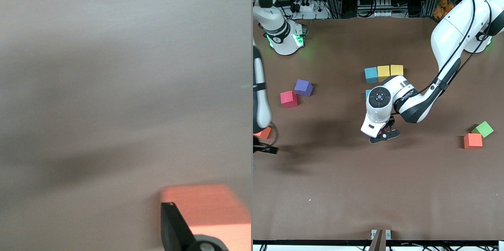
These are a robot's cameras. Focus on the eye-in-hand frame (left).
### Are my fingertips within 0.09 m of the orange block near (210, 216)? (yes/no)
No.

